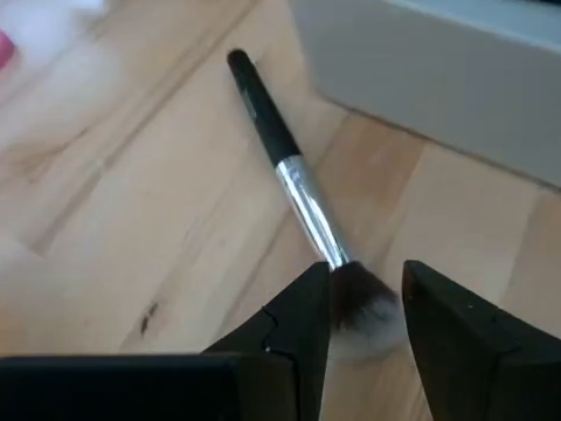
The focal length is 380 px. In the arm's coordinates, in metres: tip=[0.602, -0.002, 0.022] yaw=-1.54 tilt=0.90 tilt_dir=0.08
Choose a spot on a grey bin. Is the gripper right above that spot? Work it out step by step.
Grey bin: pixel (521, 94)
Going straight down, the gripper lands at: (371, 295)
Offset right in the picture ≈ 0.048 m
Offset up in the picture ≈ 0.050 m
Picture right, in the arm's axes = (cos(yaw), sin(yaw)) = (cos(-1.54), sin(-1.54)) = (0.031, -1.000)
Picture up, in the arm's axes = (-sin(yaw), cos(yaw)) = (1.000, 0.031)
Move = offset right × picture right + offset up × picture up = 0.048 × (0.031, -1.000) + 0.050 × (1.000, 0.031) = (0.051, -0.046) m
Goal = tip + move = (0.602, -0.002) + (0.051, -0.046) = (0.653, -0.048) m
Length of the move = √(0.051² + (-0.046)²) = 0.069 m
Lined up (within 0.02 m)? 0.069 ≥ 0.02, so no
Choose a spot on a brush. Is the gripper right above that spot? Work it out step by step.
Brush: pixel (282, 153)
Going straight down, the gripper lands at: (371, 295)
Offset right in the picture ≈ -0.031 m
Offset up in the picture ≈ 0.054 m
Picture right, in the arm's axes = (cos(yaw), sin(yaw)) = (cos(-1.54), sin(-1.54)) = (0.031, -1.000)
Picture up, in the arm's axes = (-sin(yaw), cos(yaw)) = (1.000, 0.031)
Move = offset right × picture right + offset up × picture up = -0.031 × (0.031, -1.000) + 0.054 × (1.000, 0.031) = (0.053, 0.033) m
Goal = tip + move = (0.602, -0.002) + (0.053, 0.033) = (0.655, 0.031) m
Length of the move = √(0.053² + 0.033²) = 0.062 m
Lined up (within 0.02 m)? 0.062 ≥ 0.02, so no
